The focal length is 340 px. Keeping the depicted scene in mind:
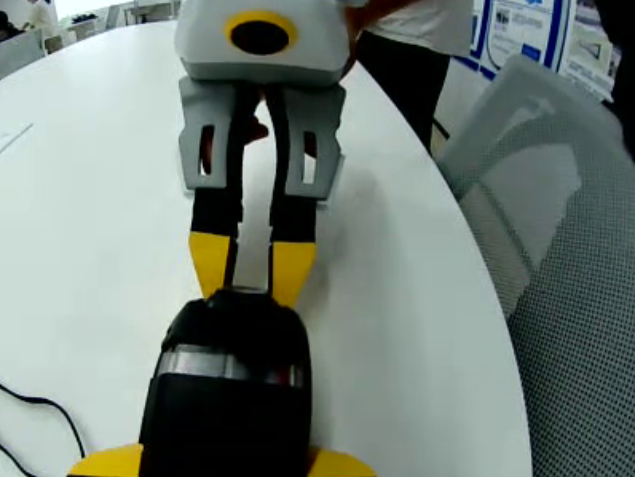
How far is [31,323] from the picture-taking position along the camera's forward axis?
15.1 centimetres

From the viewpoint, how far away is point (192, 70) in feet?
0.474

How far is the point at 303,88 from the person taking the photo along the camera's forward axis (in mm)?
165

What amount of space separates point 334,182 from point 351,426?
0.410 ft

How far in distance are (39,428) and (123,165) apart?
0.261m

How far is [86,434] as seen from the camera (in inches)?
4.56

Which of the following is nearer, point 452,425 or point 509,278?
point 452,425

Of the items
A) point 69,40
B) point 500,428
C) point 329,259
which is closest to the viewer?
point 500,428

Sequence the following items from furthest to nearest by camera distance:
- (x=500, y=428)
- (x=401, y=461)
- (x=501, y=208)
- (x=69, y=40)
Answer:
(x=69, y=40) → (x=501, y=208) → (x=500, y=428) → (x=401, y=461)

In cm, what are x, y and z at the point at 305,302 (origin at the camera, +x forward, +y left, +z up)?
(20.7, 0.7, -3.9)

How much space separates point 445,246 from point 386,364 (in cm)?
13.5

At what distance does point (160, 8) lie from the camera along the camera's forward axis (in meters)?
3.774

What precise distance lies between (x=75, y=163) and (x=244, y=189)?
0.647 ft

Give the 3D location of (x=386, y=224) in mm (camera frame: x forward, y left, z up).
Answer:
(281, -59, 13)

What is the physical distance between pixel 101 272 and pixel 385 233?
0.713ft

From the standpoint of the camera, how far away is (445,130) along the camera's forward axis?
2.603m

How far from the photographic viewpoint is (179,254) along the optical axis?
216 mm

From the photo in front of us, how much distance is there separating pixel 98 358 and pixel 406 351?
0.183 m

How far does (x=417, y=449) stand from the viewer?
0.149m

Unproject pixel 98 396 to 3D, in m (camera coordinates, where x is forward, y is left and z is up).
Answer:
(0.133, 0.112, -0.081)

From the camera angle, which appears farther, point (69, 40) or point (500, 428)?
point (69, 40)

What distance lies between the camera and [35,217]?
0.723 ft
